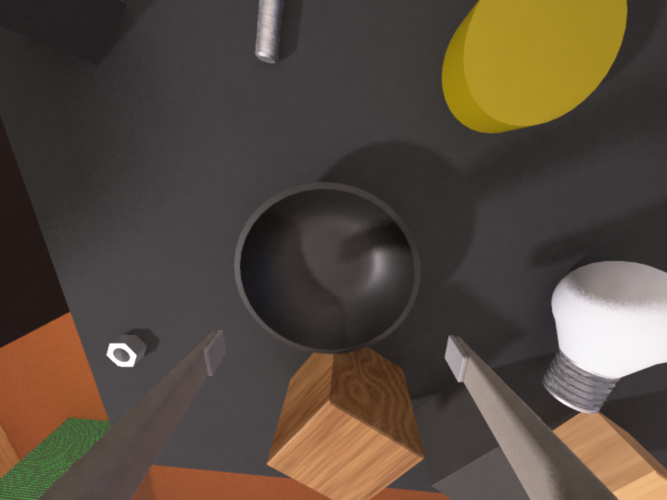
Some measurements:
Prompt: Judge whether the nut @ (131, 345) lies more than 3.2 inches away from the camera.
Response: yes

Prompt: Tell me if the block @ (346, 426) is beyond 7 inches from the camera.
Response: no

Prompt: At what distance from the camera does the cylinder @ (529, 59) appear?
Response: approximately 3.8 inches

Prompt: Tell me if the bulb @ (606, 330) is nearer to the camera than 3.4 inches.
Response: no

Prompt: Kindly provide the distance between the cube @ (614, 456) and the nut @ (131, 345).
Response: approximately 12.7 inches

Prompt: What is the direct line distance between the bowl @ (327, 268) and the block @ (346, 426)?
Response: approximately 3.2 inches

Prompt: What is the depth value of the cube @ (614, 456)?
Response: approximately 6.1 inches

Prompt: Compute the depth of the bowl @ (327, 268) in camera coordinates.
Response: approximately 6.0 inches

